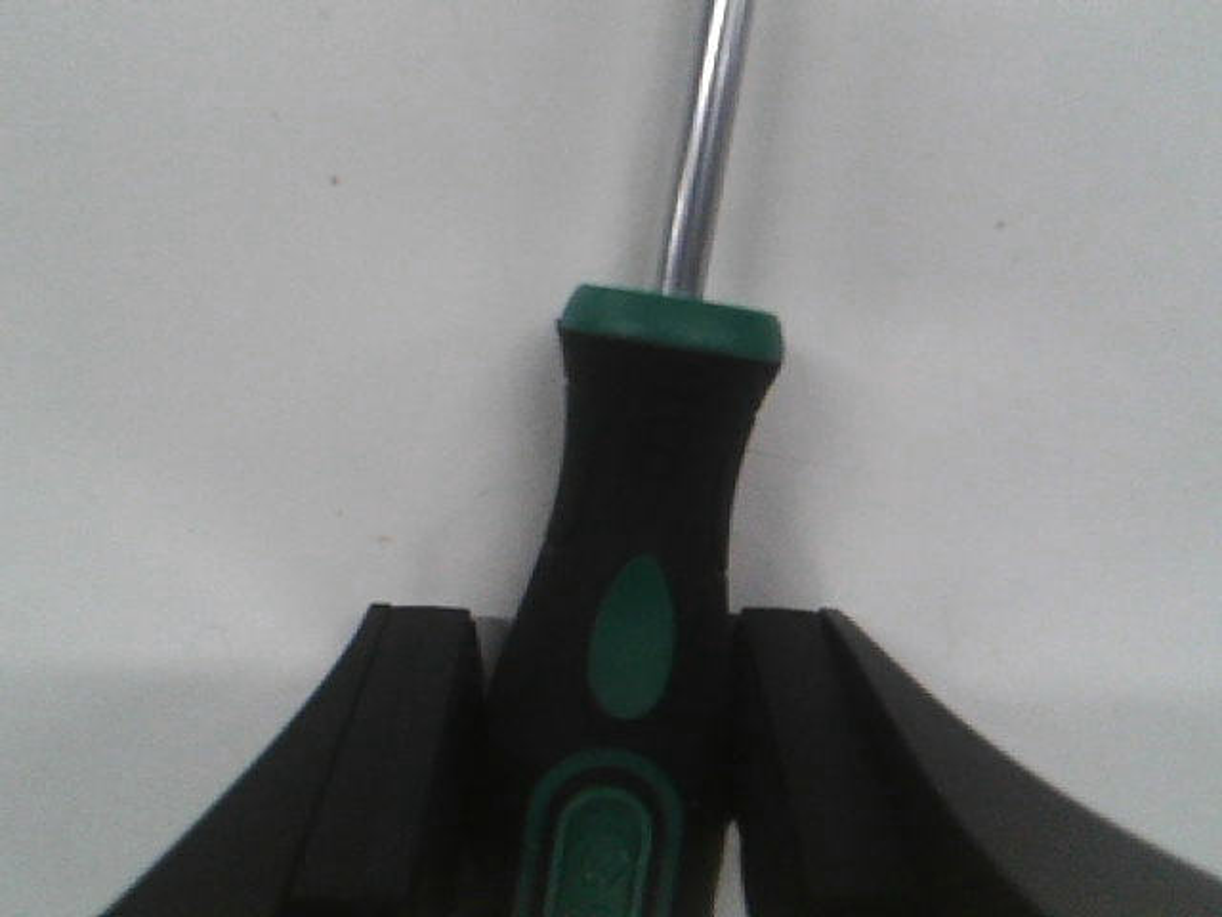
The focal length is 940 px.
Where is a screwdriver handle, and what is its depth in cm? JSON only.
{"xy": [608, 698], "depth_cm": 9.7}
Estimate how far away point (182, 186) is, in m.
0.118
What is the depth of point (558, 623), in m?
0.099
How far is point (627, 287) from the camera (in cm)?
10.8
